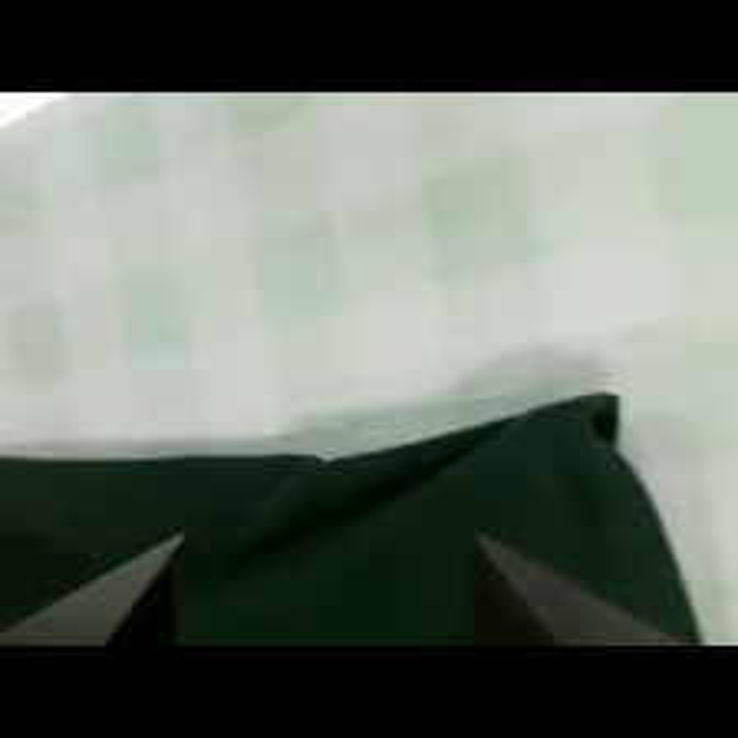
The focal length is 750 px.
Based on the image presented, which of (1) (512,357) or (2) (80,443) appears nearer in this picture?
(1) (512,357)

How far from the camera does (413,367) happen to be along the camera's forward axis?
0.304 m

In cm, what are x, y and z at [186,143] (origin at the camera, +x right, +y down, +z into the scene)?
(-6.2, -12.3, 34.7)

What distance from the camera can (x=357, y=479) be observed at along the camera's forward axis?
11.87 inches

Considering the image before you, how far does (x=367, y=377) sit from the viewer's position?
314 millimetres

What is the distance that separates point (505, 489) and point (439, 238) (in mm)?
99

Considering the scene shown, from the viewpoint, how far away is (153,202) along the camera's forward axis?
35.9cm

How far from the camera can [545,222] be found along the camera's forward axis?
27.4cm

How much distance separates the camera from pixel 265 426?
343mm

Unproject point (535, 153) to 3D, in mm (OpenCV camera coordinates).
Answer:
(78, -93, 274)

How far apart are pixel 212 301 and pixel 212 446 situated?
0.068 m

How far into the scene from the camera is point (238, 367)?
0.346 metres

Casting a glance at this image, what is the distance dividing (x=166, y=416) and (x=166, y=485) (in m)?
0.037

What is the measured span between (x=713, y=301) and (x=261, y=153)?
0.190 meters

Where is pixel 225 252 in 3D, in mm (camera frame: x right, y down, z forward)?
(-43, -72, 343)

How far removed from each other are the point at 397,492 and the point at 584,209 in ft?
0.411

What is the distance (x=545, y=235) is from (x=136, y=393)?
20.9cm

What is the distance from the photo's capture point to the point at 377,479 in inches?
11.76

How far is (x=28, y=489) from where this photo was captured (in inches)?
15.27
